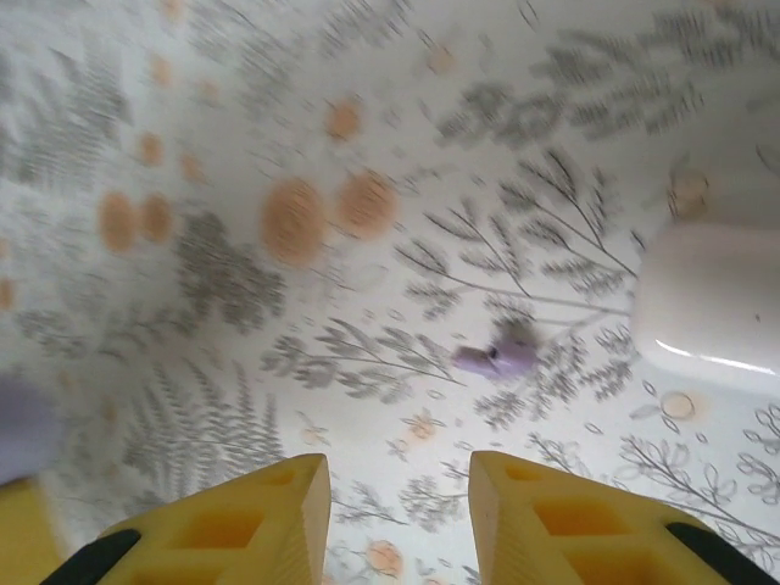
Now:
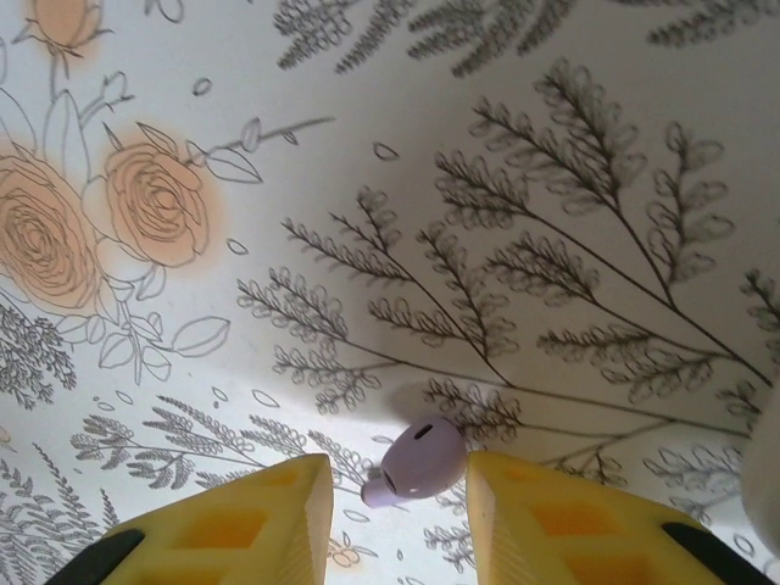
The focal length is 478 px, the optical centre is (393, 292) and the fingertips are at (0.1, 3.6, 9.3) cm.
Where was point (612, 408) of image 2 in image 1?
[577, 306]
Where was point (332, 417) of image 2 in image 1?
[432, 323]
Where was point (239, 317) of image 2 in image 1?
[391, 265]
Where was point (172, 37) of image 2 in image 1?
[391, 133]
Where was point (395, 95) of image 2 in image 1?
[485, 158]
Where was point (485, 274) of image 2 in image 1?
[518, 236]
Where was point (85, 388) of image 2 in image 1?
[286, 316]
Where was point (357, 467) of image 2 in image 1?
[441, 357]
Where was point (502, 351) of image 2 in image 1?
[525, 276]
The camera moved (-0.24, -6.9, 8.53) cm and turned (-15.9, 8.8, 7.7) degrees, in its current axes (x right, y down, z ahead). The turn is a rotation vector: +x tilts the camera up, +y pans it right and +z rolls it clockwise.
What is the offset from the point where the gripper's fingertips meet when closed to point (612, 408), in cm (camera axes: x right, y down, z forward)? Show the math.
Same point in image 1: (577, 306)
Lens distortion: small
With the camera's turn undone = (577, 306) rotated by (15.9, -8.8, -7.7) degrees = (493, 153)
Parallax in y = 153 - 408 = -255 px
Pixels from centre = 153 - 292 = -139 px
Depth = (focal length × move down - pixels from centre × move ahead) / parallax = (478 × (-6.9) - (-139) × 8.53) / (-255) = (-3298.2 - (-1185.67)) / (-255) = -2112.53 / (-255) = 8.3 cm
Right of the camera = (x - centre x) × depth / focal length = (612 - 393) × 8.3 / 478 = 3.8 cm
Down from the camera = (y - centre y) × depth / focal length = (408 - 292) × 8.3 / 478 = 2.0 cm
From the fingertips = (right, down, depth) - fingertips = (3.8, 2.0, 8.3) - (0.1, 3.6, 9.3) = (3.7, -1.6, -1.0) cm
If I closed now, would that point be between the fingertips? maybe
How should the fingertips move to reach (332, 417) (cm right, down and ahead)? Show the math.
Same point in image 1: (432, 323)
Lens distortion: small
With the camera's turn undone = (432, 323) rotated by (15.9, -8.8, -7.7) degrees = (353, 188)
Parallax in y = 188 - 417 = -229 px
Pixels from centre = 188 - 292 = -104 px
Depth = (focal length × move down - pixels from centre × move ahead) / parallax = (478 × (-6.9) - (-104) × 8.53) / (-229) = (-3298.2 - (-887.12)) / (-229) = -2411.08 / (-229) = 10.5 cm
Right of the camera = (x - centre x) × depth / focal length = (332 - 393) × 10.5 / 478 = -1.3 cm
Down from the camera = (y - centre y) × depth / focal length = (417 - 292) × 10.5 / 478 = 2.7 cm
From the fingertips = (right, down, depth) - fingertips = (-1.3, 2.7, 10.5) - (0.1, 3.6, 9.3) = (-1.4, -0.9, 1.2) cm
If I closed now, would that point be between the fingertips? maybe
